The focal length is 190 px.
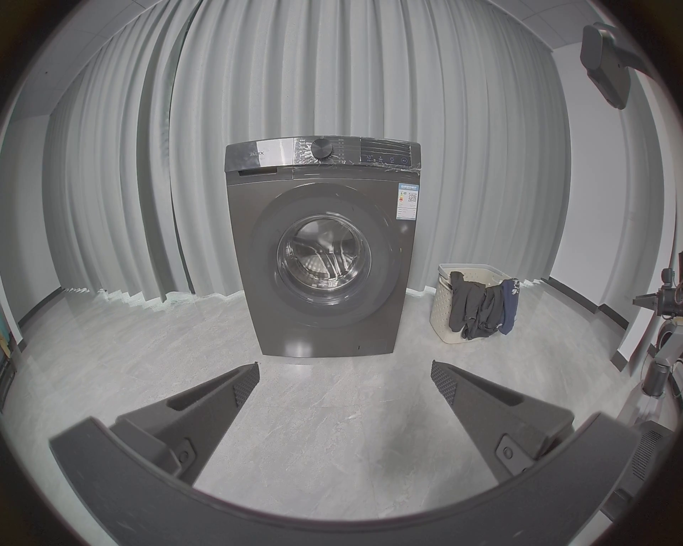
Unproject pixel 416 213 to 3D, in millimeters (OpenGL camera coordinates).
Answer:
(234, 185, -542)

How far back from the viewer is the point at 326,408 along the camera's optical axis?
1.859 feet

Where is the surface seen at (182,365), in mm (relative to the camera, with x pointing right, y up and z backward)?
(-752, -441, -652)

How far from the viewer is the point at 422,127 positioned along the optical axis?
91.0cm

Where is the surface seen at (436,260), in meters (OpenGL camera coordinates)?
(0.698, 0.086, -1.268)

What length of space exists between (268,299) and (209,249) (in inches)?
31.86

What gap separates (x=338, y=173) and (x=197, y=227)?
1087mm

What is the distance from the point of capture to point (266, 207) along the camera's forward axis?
0.49m

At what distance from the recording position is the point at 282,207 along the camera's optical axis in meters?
0.50

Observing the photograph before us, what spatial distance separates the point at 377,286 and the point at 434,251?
0.89 metres

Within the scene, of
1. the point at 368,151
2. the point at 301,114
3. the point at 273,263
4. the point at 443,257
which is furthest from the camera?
the point at 443,257

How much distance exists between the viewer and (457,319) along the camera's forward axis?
69.9 cm

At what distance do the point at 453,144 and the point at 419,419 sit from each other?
1.48m

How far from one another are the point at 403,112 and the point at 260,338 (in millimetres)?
1393

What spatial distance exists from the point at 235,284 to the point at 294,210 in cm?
97.6

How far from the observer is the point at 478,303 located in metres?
0.65

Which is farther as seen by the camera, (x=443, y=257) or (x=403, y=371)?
(x=443, y=257)

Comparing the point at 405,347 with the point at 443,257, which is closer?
the point at 405,347

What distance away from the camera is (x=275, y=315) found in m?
0.67

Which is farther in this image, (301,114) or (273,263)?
(301,114)

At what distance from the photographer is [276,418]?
1.689 ft

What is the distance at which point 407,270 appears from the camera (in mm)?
620

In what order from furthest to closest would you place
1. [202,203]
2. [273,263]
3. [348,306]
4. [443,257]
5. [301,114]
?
[443,257]
[202,203]
[301,114]
[348,306]
[273,263]
